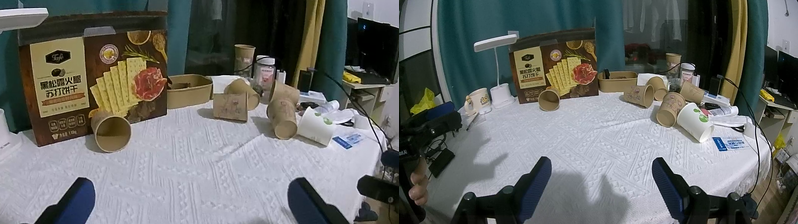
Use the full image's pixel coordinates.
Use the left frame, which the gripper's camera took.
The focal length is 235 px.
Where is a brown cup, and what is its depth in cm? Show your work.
Position in the image: (111, 132)
Edges: (101, 151), (116, 114)
Span in the image = √((116 − 101)² + (151 − 114)²) = 40 px
Real span ≈ 7.8 cm
Depth = focal length × real span ÷ span in the image = 235 × 7.8 ÷ 40 = 45.8 cm
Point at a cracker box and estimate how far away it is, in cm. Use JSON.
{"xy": [94, 77], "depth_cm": 45.6}
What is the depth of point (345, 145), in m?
0.477
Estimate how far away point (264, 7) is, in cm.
121.4
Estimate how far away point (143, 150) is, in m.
0.454
